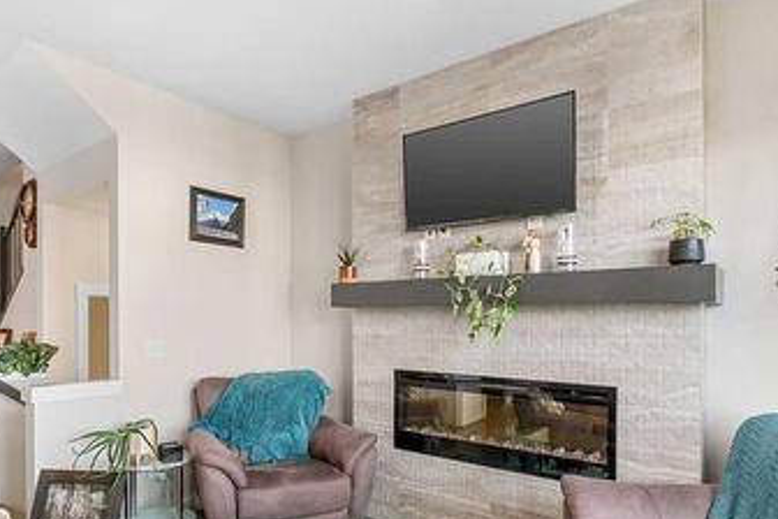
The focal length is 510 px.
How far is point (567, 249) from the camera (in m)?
2.432
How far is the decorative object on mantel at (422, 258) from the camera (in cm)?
294.1
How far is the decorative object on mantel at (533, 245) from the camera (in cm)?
252.7
